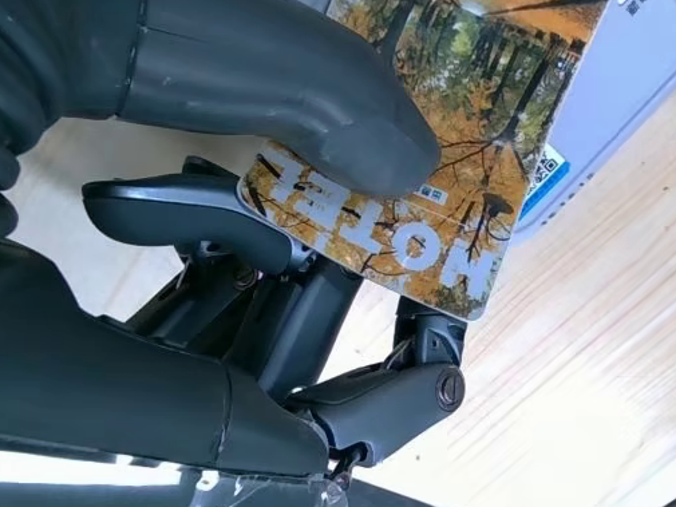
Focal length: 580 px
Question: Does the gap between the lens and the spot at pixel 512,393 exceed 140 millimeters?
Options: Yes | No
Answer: Yes

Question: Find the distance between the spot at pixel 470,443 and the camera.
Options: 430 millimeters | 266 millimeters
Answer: 266 millimeters

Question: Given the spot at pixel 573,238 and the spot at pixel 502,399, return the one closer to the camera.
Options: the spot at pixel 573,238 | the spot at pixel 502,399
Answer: the spot at pixel 573,238

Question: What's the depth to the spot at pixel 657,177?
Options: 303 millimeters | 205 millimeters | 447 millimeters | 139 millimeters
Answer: 205 millimeters

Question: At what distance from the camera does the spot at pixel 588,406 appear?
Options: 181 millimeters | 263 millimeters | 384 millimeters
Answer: 263 millimeters

